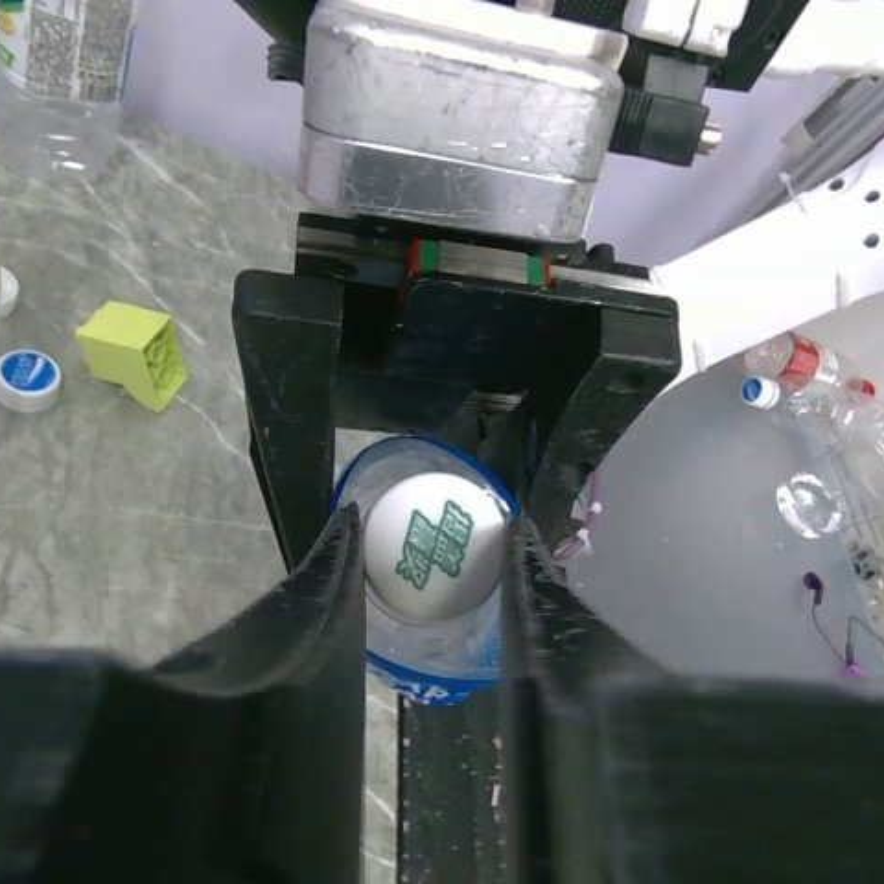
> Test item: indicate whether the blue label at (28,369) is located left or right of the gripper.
Going by the photo, left.
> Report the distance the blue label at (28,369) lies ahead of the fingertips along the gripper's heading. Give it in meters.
I'd say 0.184 m.
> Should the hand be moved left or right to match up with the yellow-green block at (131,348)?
Left.
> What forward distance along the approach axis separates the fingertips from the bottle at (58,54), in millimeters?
The bottle at (58,54): 322 mm.
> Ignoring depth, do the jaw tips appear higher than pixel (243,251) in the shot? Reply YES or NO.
NO.
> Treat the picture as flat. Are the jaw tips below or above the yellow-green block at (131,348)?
The jaw tips appear below the yellow-green block at (131,348) in the picture.
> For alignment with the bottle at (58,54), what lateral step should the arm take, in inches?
8.7 in left or so.
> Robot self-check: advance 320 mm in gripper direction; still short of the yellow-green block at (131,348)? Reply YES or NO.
NO.
